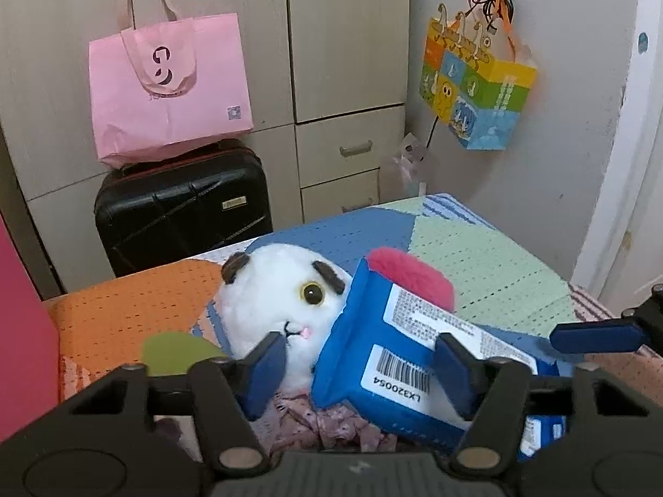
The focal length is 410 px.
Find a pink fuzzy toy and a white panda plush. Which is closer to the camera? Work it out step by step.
Pink fuzzy toy: at (411, 275), depth: about 22.3 cm
White panda plush: at (281, 297), depth: about 17.0 cm
Compare the depths: 17.0 < 22.3
Closer to the camera: white panda plush
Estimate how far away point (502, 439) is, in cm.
6.3
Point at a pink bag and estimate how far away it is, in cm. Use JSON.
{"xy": [167, 85], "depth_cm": 67.5}
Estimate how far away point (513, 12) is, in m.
0.678
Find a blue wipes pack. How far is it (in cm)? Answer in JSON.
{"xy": [401, 346], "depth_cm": 16.8}
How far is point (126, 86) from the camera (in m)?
0.642
